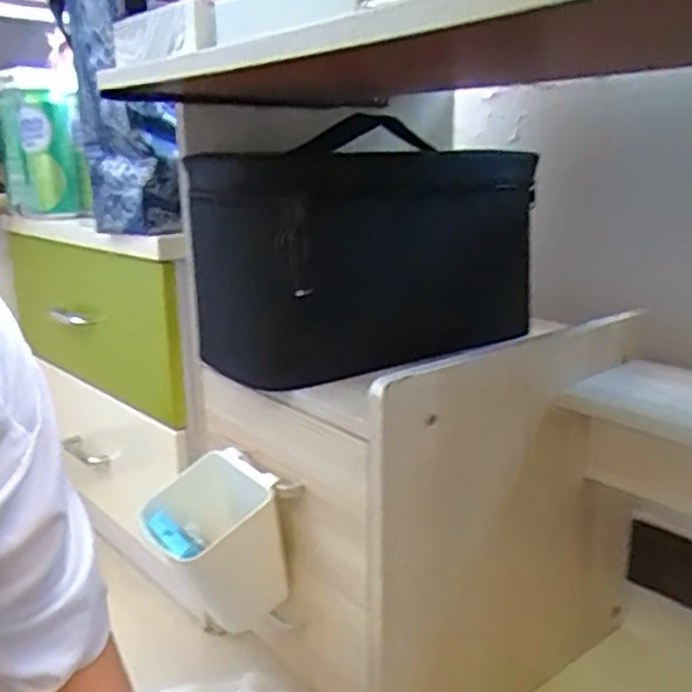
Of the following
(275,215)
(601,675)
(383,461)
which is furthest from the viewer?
(601,675)

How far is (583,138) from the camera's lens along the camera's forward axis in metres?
0.90

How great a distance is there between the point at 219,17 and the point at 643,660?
781 mm

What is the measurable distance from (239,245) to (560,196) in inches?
23.89

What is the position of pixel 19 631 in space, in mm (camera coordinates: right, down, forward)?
(-142, 124, 309)

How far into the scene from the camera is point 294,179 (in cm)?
67.7

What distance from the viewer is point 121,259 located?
2.544ft

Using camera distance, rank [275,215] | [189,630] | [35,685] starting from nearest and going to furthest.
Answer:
[35,685], [275,215], [189,630]

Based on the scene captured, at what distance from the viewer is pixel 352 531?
593 millimetres

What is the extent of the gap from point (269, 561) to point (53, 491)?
1.272 feet

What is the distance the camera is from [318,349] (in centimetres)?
66.2

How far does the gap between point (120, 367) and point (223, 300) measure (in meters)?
0.19

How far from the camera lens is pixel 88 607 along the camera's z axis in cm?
33.7

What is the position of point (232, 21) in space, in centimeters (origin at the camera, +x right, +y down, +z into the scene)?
(-7.8, -22.4, 49.2)

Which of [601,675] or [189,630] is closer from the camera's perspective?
[601,675]

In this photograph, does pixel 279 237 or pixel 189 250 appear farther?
pixel 189 250

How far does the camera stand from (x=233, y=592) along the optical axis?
63.7cm

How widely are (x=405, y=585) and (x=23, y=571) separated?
0.40 m

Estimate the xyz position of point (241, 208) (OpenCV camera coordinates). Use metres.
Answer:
(-0.094, -0.124, 0.643)

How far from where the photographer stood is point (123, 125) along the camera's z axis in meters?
0.70

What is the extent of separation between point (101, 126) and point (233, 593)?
0.48m

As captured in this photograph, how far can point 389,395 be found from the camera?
1.738 feet

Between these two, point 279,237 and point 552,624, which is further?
point 552,624
